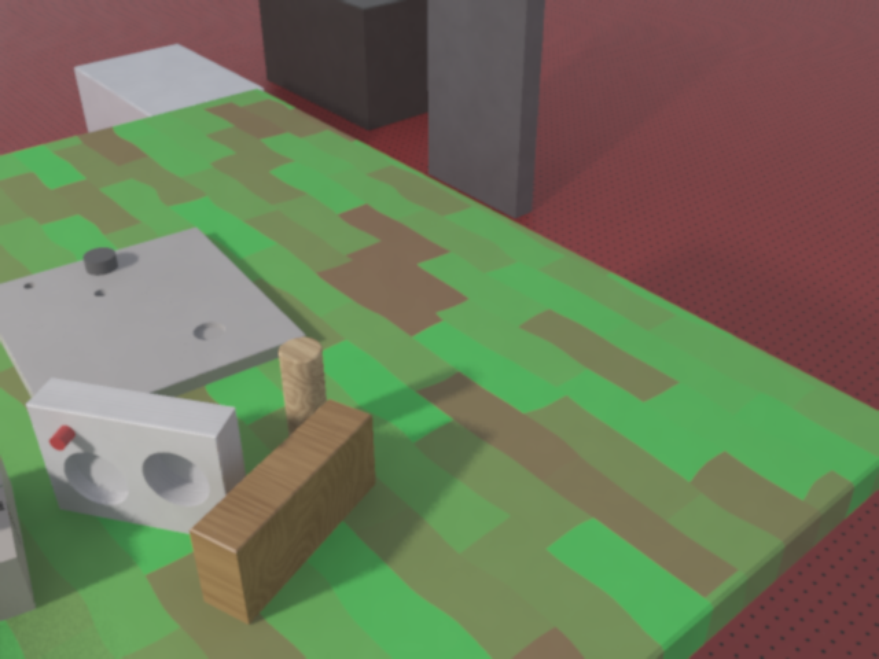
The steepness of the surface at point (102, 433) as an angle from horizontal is 90°.
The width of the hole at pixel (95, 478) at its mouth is 3.5cm.
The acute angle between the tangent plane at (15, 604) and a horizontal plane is 90°.
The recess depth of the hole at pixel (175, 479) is 1.6cm.
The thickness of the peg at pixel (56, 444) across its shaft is 0.8cm.
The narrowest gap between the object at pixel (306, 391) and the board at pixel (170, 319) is 7.0cm.
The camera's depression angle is 35°.
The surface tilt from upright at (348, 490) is 0°.
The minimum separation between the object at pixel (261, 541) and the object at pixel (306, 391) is 1.6cm.
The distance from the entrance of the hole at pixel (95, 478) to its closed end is 0.9cm.
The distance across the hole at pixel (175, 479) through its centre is 3.5cm.
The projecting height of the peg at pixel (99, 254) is 1.0cm.
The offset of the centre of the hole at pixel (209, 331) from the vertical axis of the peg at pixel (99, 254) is 12.2cm.
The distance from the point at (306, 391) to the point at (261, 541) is 10.2cm.
